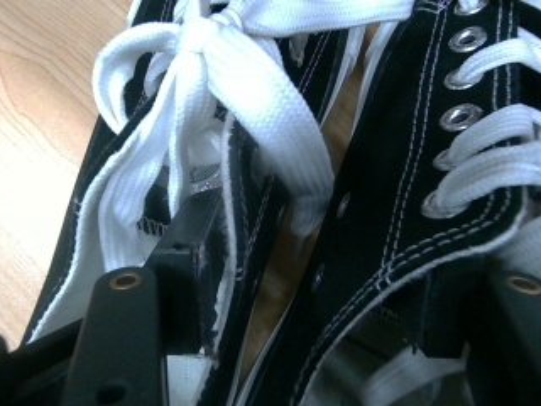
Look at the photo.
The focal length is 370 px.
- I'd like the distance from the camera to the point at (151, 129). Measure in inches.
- Approximately 3.1 in.
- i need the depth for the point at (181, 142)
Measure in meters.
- Approximately 0.079 m.
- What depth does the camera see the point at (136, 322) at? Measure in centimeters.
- Approximately 6.0 cm.
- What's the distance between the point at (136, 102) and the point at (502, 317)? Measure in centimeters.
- Approximately 8.7 cm.
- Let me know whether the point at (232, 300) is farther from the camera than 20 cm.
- Nope.
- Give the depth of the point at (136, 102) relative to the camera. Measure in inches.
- Approximately 3.4 in.
